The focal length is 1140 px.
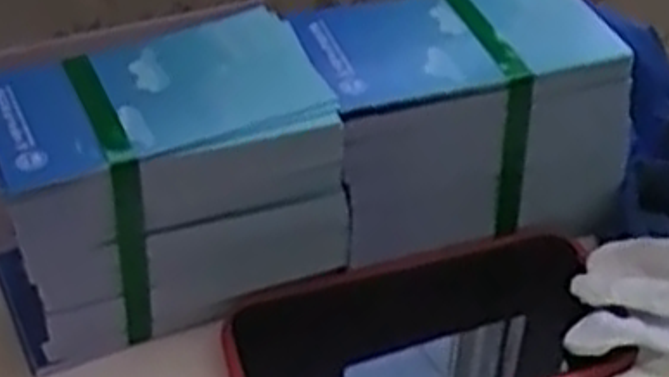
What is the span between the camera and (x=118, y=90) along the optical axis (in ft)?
1.566

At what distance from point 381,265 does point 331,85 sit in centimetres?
9.6

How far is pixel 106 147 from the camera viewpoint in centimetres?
46.6

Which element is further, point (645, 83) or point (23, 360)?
point (645, 83)

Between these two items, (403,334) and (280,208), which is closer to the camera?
(280,208)

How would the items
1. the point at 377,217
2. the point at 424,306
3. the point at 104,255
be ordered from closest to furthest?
the point at 104,255, the point at 377,217, the point at 424,306

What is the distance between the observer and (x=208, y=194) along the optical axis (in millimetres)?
469

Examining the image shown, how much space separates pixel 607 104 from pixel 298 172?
0.149m

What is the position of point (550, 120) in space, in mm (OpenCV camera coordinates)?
(98, -31, 517)

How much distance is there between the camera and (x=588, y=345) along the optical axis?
1.588 feet

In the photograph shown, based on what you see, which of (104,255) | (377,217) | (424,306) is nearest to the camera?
(104,255)

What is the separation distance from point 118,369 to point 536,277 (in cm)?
22.4

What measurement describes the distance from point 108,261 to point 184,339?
2.31 inches

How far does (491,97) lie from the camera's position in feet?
1.639

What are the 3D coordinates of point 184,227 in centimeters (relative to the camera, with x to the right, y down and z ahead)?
(-6.3, 1.6, 47.6)

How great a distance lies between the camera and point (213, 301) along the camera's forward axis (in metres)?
0.509

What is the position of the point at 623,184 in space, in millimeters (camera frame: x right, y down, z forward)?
(140, -2, 556)

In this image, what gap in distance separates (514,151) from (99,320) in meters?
0.200

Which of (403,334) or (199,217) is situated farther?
(403,334)

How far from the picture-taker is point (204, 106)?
0.477 meters

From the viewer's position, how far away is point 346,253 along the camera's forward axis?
0.522 metres

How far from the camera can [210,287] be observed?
1.654 feet
